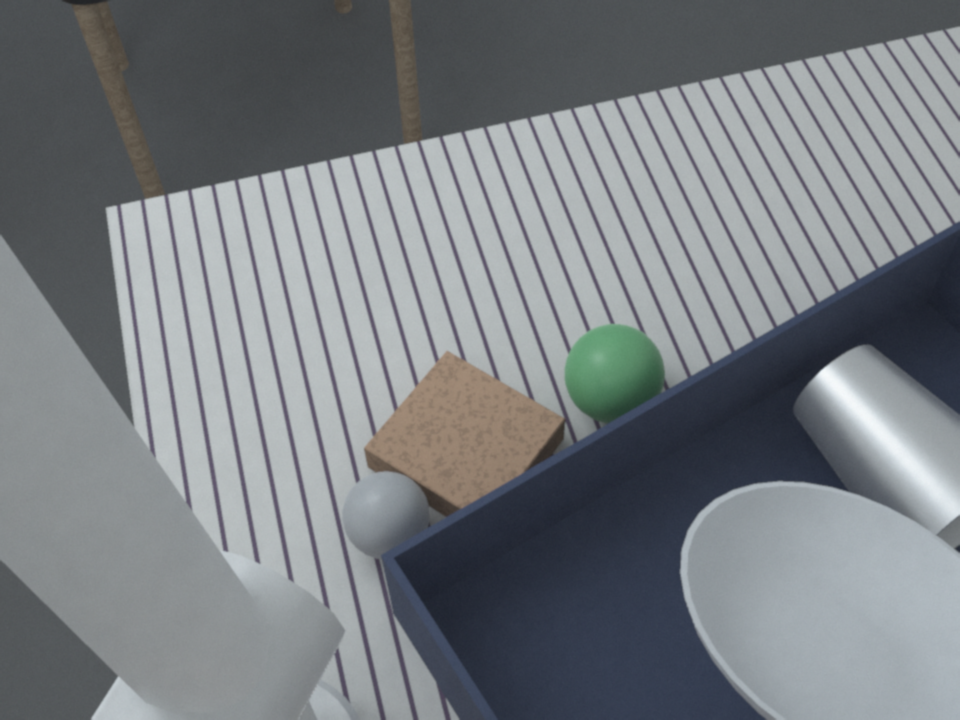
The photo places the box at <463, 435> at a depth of 67 centimetres.
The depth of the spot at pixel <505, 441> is 66 centimetres.
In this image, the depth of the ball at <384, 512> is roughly 62 centimetres.
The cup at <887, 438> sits 61 centimetres from the camera.
